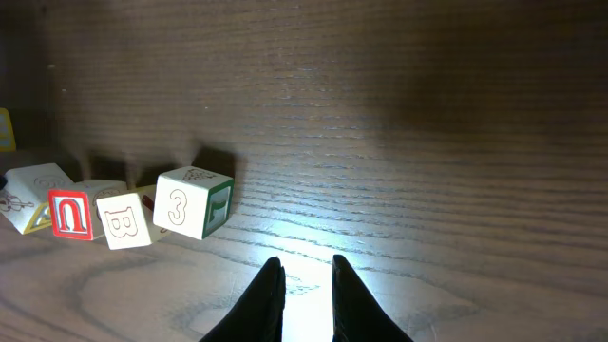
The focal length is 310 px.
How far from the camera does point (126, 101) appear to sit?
0.633 feet

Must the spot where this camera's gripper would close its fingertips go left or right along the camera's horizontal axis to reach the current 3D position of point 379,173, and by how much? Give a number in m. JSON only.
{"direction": "right", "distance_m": 0.042}

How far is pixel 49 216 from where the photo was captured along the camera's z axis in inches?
7.87

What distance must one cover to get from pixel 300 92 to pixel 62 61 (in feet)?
0.533

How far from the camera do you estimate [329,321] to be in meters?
0.184

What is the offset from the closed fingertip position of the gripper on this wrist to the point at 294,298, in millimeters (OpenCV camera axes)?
(-4, 44, 92)

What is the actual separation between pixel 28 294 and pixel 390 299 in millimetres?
278

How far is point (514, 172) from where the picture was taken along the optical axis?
148 mm

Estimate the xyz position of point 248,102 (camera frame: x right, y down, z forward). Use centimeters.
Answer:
(-3.0, -3.8, 17.4)

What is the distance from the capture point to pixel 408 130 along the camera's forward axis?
156 mm

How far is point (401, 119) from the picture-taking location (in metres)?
0.156

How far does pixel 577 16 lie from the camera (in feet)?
0.435

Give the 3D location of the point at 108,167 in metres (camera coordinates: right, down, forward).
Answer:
(-0.128, -0.001, 0.204)

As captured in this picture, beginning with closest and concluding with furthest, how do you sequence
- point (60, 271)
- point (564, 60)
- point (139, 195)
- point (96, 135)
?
1. point (564, 60)
2. point (139, 195)
3. point (96, 135)
4. point (60, 271)

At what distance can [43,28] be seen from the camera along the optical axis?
0.653 ft

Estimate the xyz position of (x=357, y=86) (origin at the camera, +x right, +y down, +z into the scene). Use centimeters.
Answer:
(2.9, -4.3, 15.9)

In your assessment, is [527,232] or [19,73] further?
[19,73]

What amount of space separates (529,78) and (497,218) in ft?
0.224

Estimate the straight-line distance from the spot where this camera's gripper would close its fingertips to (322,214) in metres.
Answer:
0.081

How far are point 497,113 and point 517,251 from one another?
0.070 meters

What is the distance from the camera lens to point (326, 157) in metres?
0.168

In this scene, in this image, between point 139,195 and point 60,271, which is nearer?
point 139,195

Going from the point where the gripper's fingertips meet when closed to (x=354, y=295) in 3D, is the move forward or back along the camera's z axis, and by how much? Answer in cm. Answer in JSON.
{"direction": "back", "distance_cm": 2.7}

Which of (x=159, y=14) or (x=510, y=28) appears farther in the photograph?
(x=159, y=14)

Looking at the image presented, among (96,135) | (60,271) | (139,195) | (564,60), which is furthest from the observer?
(60,271)

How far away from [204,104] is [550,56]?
175mm
